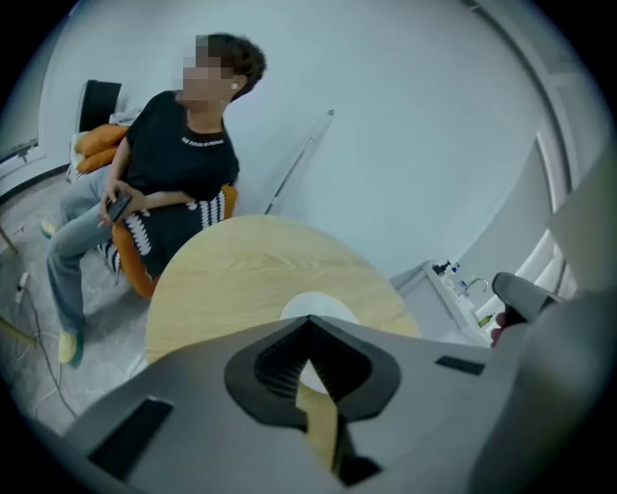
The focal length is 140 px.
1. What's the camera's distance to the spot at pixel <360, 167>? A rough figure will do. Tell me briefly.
The distance from the camera to the spot at pixel <360, 167> is 63 cm.
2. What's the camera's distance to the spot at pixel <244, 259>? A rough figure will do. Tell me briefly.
The distance from the camera to the spot at pixel <244, 259> is 23 cm.
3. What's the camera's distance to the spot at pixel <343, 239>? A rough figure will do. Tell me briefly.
The distance from the camera to the spot at pixel <343, 239> is 83 cm.
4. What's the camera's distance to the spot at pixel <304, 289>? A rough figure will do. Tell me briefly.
The distance from the camera to the spot at pixel <304, 289> is 24 cm.
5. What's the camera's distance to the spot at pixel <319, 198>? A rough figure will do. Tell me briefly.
The distance from the camera to the spot at pixel <319, 198> is 74 cm.
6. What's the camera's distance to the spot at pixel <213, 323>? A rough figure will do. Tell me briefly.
The distance from the camera to the spot at pixel <213, 323> is 13 cm.
